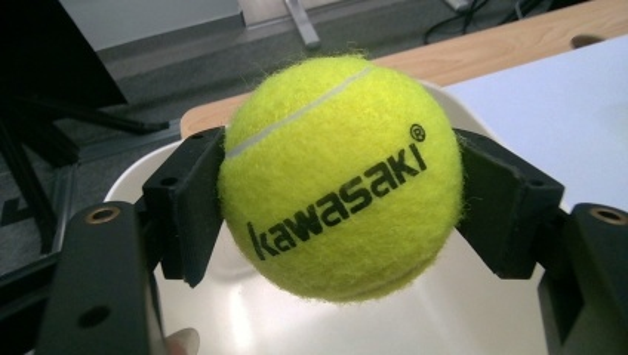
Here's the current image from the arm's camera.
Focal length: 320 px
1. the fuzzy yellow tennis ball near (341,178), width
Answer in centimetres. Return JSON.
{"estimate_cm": 5.3}
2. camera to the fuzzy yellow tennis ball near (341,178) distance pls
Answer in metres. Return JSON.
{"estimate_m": 0.057}
